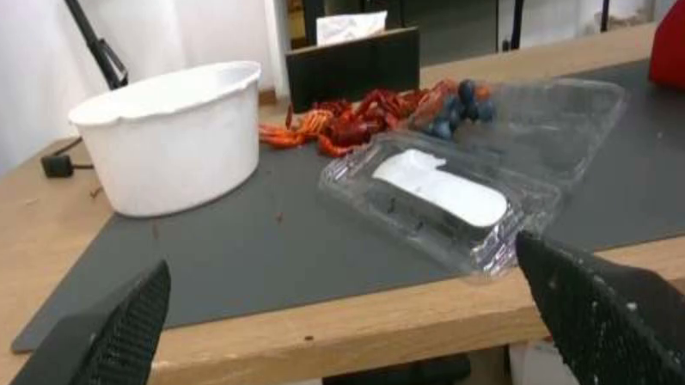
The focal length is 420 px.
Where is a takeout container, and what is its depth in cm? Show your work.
Pixel: (172, 140)
Endpoints: (95, 166), (257, 115)
Size in the image = √((257 − 95)² + (166 − 115)²) = 170 px
True size ≈ 18.3 cm
Distance from the camera = focal length × true size / size in the image = 420 × 18.3 / 170 = 45.2 cm
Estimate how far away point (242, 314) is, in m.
0.298
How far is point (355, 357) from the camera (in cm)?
26.8
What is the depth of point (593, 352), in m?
0.090
